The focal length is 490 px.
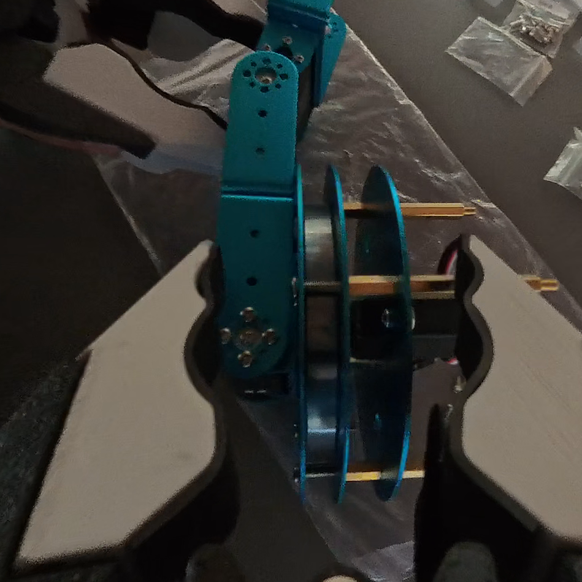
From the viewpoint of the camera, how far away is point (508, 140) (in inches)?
11.17

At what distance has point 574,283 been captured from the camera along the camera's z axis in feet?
0.83

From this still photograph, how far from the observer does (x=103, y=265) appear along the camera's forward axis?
26.0 centimetres

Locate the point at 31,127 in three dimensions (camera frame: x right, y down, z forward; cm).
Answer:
(-8.6, -5.6, 18.2)

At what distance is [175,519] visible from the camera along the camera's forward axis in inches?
2.66

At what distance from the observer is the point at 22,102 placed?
0.573 feet

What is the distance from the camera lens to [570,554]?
57mm

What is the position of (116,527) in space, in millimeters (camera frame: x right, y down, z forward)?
(-21, 30, 66)

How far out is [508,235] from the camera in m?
0.26

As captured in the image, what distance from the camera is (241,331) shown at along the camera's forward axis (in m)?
0.15

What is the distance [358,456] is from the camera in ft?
0.72
